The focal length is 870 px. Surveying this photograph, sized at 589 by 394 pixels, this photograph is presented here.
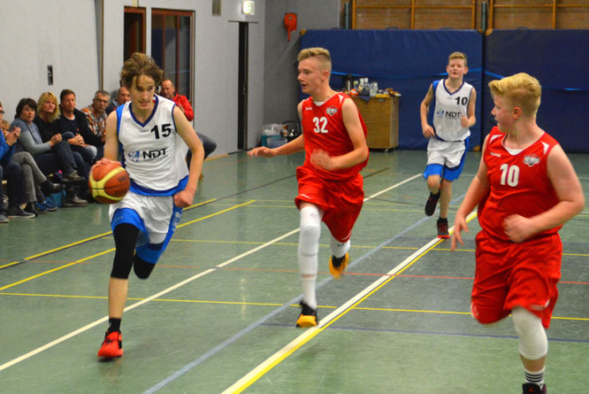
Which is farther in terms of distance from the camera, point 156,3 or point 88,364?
point 156,3

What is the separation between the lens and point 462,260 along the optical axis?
8.00 meters

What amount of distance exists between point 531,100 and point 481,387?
1604mm

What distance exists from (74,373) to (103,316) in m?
1.22

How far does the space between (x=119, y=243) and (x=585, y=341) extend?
2.97 meters

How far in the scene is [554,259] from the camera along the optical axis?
4.05m

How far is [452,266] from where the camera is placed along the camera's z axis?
25.3ft

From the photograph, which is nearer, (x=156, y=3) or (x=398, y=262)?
(x=398, y=262)

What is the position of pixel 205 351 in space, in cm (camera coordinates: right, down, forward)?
(-54, 94, 529)

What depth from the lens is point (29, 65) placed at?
11758 mm

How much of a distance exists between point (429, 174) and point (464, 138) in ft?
1.97

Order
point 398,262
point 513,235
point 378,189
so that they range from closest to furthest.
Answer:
point 513,235
point 398,262
point 378,189

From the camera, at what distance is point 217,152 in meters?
17.6

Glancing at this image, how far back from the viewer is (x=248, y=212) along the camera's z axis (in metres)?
10.9

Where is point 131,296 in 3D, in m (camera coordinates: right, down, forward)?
(-1.25, 0.76, 6.69)

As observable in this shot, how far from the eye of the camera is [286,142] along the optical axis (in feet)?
61.4

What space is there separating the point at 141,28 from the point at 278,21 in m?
5.90

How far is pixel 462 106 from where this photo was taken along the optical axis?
364 inches

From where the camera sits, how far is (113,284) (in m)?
5.20

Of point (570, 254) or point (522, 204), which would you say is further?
point (570, 254)

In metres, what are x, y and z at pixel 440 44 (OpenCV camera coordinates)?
(3.20, -3.33, 19.05)

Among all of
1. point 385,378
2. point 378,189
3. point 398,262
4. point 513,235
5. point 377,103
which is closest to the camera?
point 513,235

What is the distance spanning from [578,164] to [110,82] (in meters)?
8.87
